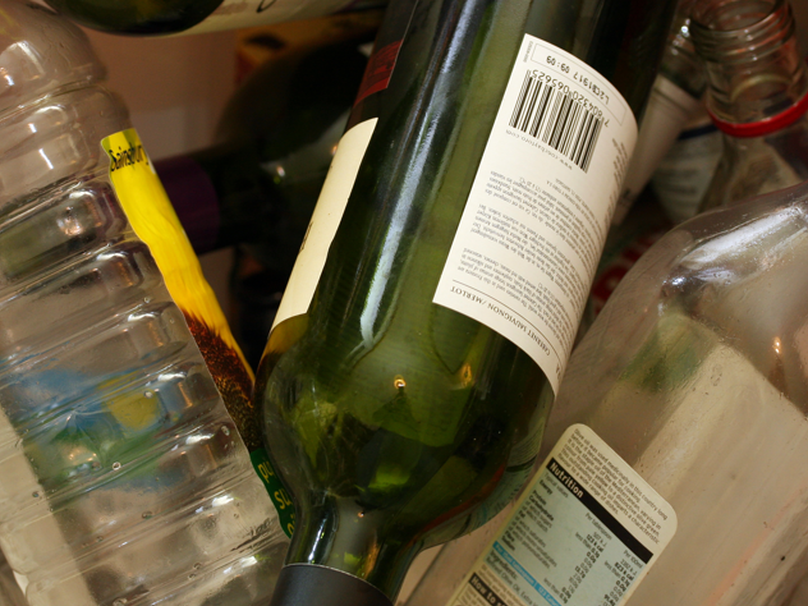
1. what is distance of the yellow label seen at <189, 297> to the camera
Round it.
I'd say 31cm.
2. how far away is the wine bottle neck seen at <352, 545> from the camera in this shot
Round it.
Close to 26cm.
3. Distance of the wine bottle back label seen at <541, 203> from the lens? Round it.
It's roughly 25cm from the lens.
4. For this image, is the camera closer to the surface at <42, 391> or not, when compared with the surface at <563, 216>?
no
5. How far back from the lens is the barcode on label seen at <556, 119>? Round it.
Depth: 26cm.
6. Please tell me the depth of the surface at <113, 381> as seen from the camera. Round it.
I'd estimate 31cm.
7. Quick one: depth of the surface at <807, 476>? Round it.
27cm.
